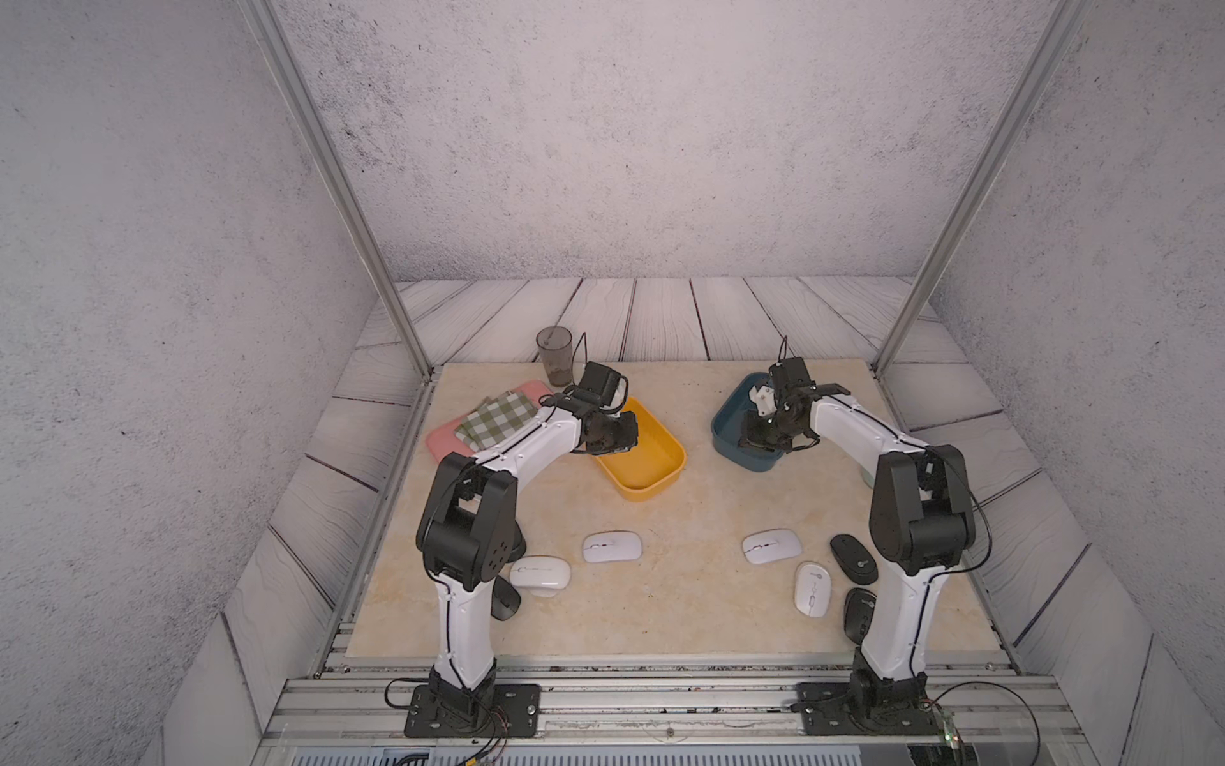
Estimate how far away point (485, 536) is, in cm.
52.1
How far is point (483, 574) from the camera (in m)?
0.523
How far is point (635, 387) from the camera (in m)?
1.209
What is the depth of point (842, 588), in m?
0.873
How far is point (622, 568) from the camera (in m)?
0.899
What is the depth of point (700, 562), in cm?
91.0
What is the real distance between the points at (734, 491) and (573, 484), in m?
0.337
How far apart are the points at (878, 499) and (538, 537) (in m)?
0.621
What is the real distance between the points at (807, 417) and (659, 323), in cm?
53.2
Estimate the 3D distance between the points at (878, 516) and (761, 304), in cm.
68.2
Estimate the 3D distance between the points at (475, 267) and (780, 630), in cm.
94.2
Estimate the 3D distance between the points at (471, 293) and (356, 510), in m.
0.524
